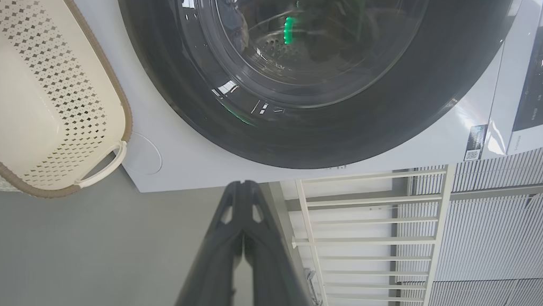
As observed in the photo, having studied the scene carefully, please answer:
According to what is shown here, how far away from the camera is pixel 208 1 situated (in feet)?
1.159

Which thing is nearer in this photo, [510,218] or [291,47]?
[291,47]

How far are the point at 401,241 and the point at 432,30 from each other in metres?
1.704

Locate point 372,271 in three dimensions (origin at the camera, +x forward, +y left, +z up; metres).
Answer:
(1.941, -0.722, -0.853)

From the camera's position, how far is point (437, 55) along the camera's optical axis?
320 millimetres

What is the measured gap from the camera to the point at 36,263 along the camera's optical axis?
0.364 metres

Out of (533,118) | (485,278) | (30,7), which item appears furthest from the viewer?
(485,278)

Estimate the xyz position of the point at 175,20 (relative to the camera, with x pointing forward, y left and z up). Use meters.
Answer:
(0.327, 0.127, 0.176)

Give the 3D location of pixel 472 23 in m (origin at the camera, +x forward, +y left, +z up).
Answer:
(0.289, -0.222, 0.143)

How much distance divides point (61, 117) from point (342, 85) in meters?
0.471

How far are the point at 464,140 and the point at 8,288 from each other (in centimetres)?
69.5

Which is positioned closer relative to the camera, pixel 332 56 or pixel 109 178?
pixel 332 56

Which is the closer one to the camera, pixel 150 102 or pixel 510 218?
pixel 150 102

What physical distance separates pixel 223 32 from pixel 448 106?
1.054 feet

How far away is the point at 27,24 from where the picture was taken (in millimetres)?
328

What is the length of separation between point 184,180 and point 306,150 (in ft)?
0.883

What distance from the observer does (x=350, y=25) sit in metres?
0.352

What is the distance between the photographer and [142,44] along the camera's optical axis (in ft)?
1.096

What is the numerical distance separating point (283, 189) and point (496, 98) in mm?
1403

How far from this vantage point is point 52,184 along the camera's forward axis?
329 millimetres

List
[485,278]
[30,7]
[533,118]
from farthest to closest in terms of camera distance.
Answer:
[485,278], [533,118], [30,7]

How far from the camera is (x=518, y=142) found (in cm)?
40.8

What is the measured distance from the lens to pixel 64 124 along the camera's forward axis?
42.0 cm
